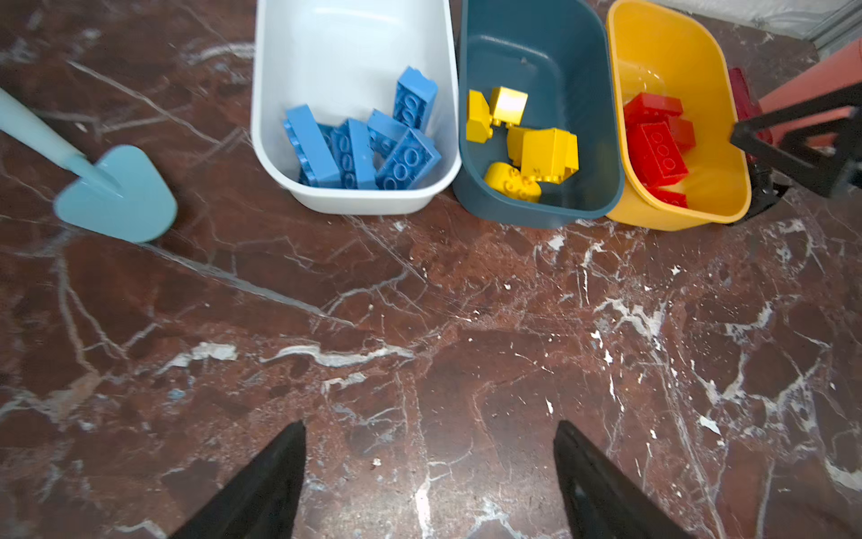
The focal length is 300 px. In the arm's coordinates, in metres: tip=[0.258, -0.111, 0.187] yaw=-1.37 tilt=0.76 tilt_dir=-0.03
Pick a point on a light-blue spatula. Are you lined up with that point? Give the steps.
Light-blue spatula: at (117, 196)
Going straight down, the gripper lands at: (383, 389)
Gap right in the image ≈ -0.221 m
Gap up in the image ≈ 0.146 m
Image right, in the arm's axes = (cos(yaw), sin(yaw)) = (cos(-1.37), sin(-1.37)) = (0.199, -0.980)
Image up, in the arm's axes = (-sin(yaw), cos(yaw)) = (0.980, 0.199)
Move = gap right × image right + gap up × image up = -0.221 × (0.199, -0.980) + 0.146 × (0.980, 0.199) = (0.099, 0.246) m
Goal = tip + move = (0.258, -0.111) + (0.099, 0.246) = (0.357, 0.135) m
Distance to move = √(0.099² + 0.246²) = 0.265 m
Lined up (within 0.02 m)? 0.265 ≥ 0.02, so no
